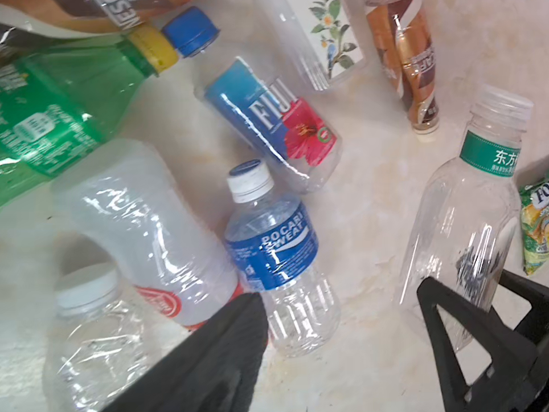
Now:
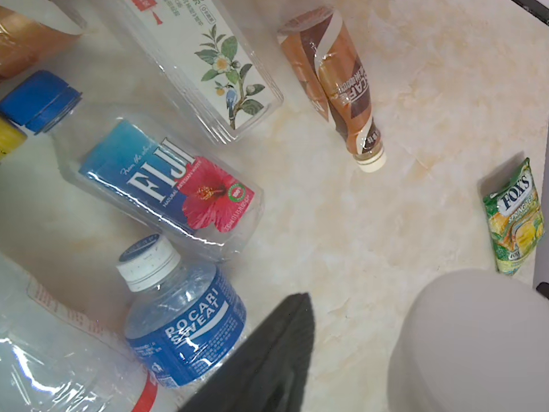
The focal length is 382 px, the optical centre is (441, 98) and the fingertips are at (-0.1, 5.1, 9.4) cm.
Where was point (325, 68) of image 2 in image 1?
[404, 38]
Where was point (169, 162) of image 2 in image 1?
[278, 97]
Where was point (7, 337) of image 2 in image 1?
[154, 215]
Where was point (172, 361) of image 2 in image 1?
[262, 267]
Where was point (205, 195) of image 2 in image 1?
[301, 131]
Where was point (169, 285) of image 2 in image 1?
[264, 203]
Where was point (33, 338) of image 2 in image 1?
[170, 221]
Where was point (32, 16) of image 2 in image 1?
out of view
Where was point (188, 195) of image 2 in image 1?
[289, 128]
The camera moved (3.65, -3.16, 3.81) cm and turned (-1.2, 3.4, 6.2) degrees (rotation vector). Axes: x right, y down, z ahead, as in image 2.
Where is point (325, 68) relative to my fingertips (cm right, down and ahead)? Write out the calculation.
Same point in image 1: (404, 38)
Lens distortion: small
With the camera's turn undone = (404, 38) rotated by (1.2, -3.4, -6.2) degrees = (374, 35)
Disparity in x = 374 - 325 = 49 px
Pixels from centre = 374 - 441 = -67 px
Depth = (focal length × move right - pixels from centre × move ahead) / disparity = (382 × 3.65 - (-67) × 3.81) / 49 = (1394.3 - (-255.27)) / 49 = 1649.57 / 49 = 33.7 cm
Right of the camera = (x - centre x) × depth / focal length = (325 - 441) × 33.7 / 382 = -10.2 cm
Down from the camera = (y - centre y) × depth / focal length = (68 - 98) × 33.7 / 382 = -2.6 cm
From the fingertips = (right, down, depth) - fingertips = (-10.2, -2.6, 33.7) - (-0.1, 5.1, 9.4) = (-10.1, -7.7, 24.3) cm
Would closing now pinch that exact spot? no
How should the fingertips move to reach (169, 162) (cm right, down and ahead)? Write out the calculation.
Same point in image 1: (278, 97)
Lens distortion: small
With the camera's turn undone = (278, 97) rotated by (1.2, -3.4, -6.2) degrees = (251, 108)
Disparity in x = 251 - 169 = 82 px
Pixels from centre = 251 - 441 = -190 px
Depth = (focal length × move right - pixels from centre × move ahead) / disparity = (382 × 3.65 - (-190) × 3.81) / 82 = (1394.3 - (-723.9)) / 82 = 2118.2 / 82 = 25.8 cm
Right of the camera ≈ -18.5 cm
Down from the camera ≈ 4.0 cm
From the fingertips = (right, down, depth) - fingertips = (-18.5, 4.0, 25.8) - (-0.1, 5.1, 9.4) = (-18.4, -1.1, 16.4) cm
Would closing now pinch that exact spot? no
